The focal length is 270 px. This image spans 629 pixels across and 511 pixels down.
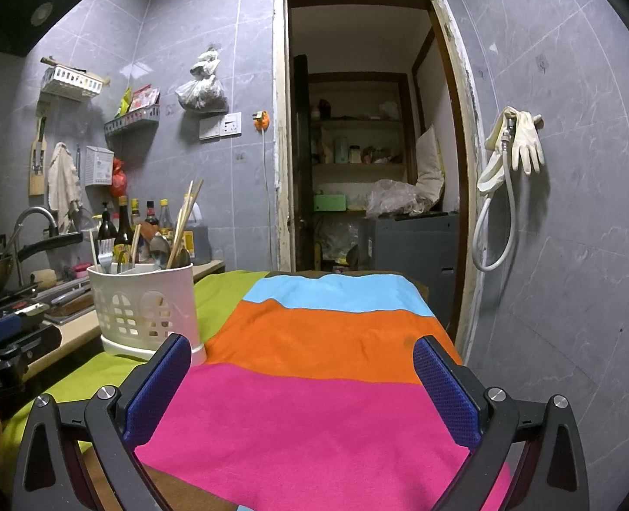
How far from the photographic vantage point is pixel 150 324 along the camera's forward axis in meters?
0.28

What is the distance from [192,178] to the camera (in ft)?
2.99

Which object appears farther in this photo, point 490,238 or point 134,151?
point 134,151

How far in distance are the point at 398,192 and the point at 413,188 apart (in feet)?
0.33

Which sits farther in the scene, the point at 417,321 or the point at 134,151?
the point at 134,151

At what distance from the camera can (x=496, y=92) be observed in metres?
0.71

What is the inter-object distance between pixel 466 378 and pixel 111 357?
1.353ft

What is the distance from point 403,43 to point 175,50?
1720 millimetres

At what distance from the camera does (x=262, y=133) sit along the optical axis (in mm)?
865

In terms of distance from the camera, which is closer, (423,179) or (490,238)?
(490,238)

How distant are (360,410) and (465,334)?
92.7 centimetres

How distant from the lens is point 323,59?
1.85 metres

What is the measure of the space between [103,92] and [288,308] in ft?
3.99

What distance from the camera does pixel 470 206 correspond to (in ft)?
2.86

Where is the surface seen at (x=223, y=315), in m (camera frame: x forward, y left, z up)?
(0.441, 0.158, -0.105)

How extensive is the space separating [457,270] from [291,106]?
93.2cm

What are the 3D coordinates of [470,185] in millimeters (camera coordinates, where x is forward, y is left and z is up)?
(857, -589, 263)

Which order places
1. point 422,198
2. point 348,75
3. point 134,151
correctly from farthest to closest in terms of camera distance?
point 348,75
point 422,198
point 134,151

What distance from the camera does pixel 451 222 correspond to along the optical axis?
1.23 m

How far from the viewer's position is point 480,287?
2.874ft

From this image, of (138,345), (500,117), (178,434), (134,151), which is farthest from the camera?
(134,151)

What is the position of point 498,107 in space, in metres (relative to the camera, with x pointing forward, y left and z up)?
(0.729, -0.721, 0.566)

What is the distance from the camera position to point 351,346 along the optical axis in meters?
0.35
